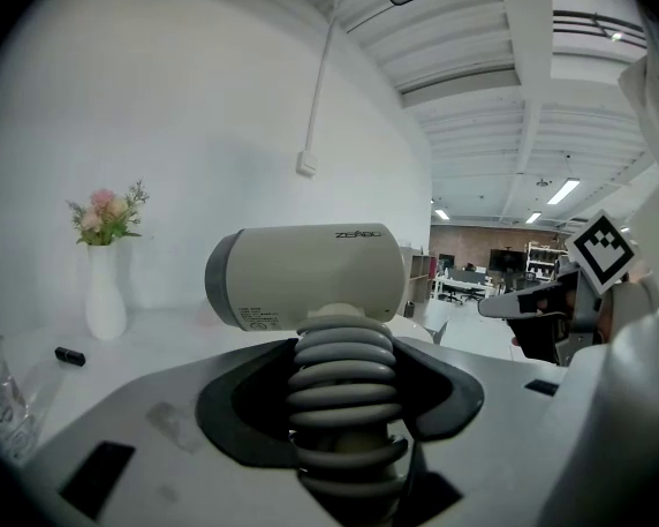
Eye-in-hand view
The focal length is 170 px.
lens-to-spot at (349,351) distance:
8.2 cm
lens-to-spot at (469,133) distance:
143.3 cm
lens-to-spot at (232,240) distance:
11.2 cm
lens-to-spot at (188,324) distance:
37.6 cm
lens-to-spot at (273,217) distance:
64.0 cm
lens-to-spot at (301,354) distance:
8.6 cm
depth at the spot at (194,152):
40.7 cm
